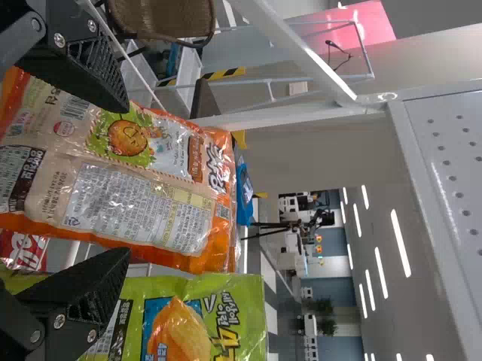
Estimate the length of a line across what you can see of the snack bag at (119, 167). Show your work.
Real span ~ 13.3 cm
Edges: (102, 244), (135, 104)
Apparent span = sqrt((135 - 102)**2 + (244 - 104)**2) = 144 px
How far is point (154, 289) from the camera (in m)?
0.229
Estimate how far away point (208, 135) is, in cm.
32.5
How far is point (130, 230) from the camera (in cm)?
23.9
